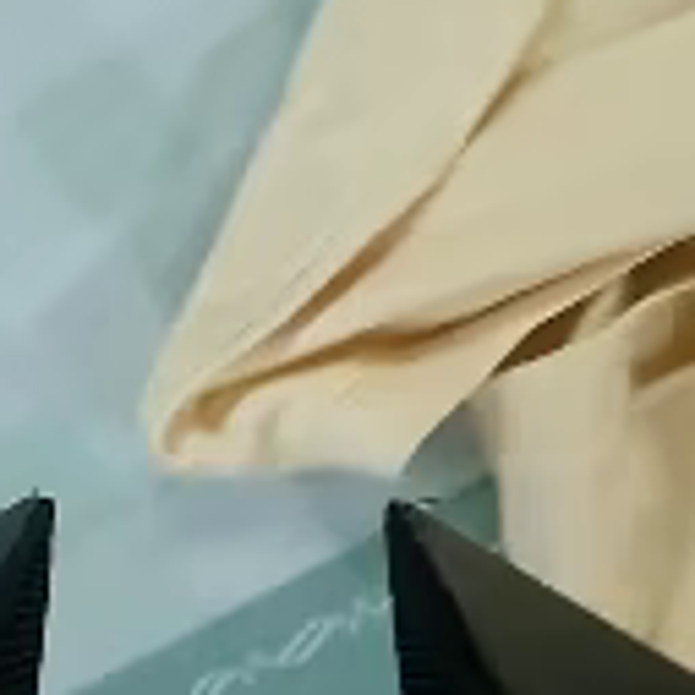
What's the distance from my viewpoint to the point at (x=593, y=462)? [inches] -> 13.6 inches
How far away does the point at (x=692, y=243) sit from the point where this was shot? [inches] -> 13.4 inches
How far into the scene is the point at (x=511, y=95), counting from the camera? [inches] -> 13.4 inches
